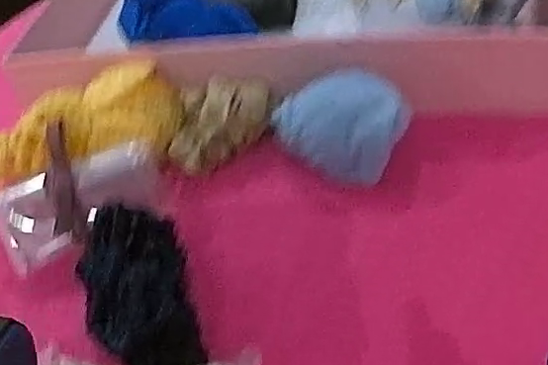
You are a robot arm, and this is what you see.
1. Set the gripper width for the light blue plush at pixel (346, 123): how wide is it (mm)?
51
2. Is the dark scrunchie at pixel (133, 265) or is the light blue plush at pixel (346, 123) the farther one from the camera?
light blue plush
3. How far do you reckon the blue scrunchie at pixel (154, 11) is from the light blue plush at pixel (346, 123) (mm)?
127
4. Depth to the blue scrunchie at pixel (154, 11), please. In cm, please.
31
